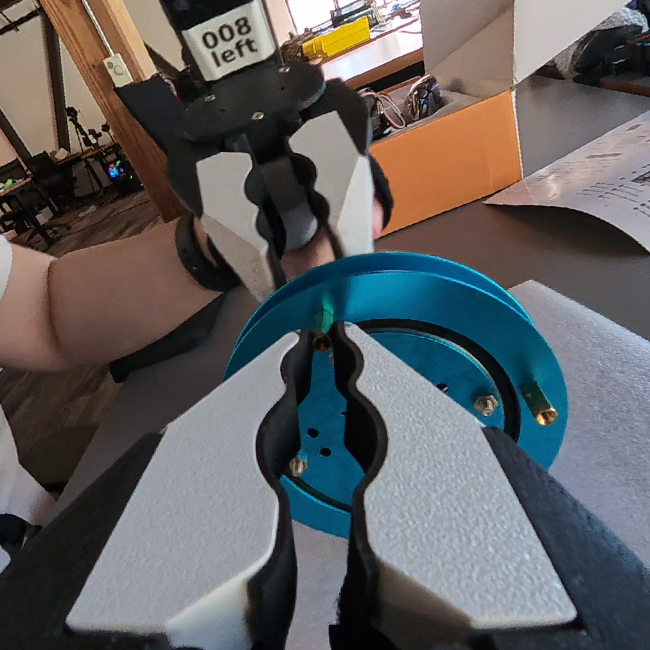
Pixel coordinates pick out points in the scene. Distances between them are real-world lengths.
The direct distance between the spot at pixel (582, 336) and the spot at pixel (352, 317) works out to 7.2 in.
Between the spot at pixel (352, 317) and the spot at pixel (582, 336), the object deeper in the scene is the spot at pixel (582, 336).
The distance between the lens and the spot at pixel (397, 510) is 3.0 in.
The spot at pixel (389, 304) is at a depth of 6.2 in.
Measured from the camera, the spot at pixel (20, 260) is 17.8 in away.
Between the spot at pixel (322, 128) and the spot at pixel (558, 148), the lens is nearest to the spot at pixel (322, 128).
